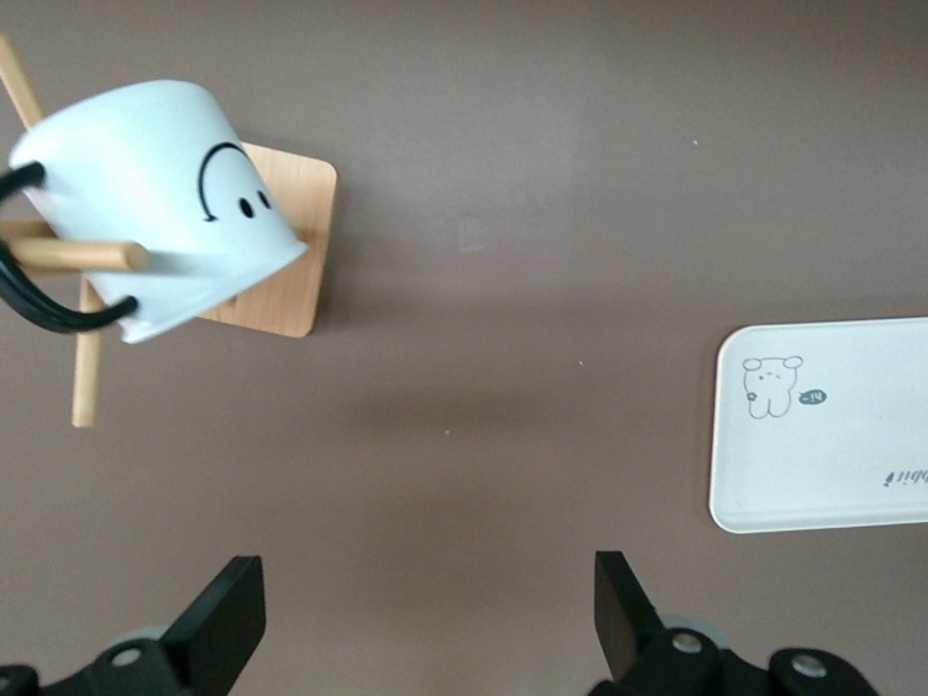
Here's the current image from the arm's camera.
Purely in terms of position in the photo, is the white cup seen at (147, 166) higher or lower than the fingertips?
Higher

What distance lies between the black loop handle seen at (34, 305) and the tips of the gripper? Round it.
7 inches

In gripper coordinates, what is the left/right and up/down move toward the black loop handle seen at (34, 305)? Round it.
Left 6 inches, up 3 inches

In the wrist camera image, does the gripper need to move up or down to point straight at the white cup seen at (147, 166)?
Up

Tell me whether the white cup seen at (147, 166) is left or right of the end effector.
Left

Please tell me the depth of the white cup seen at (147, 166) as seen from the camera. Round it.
8 inches

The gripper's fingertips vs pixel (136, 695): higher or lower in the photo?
Higher

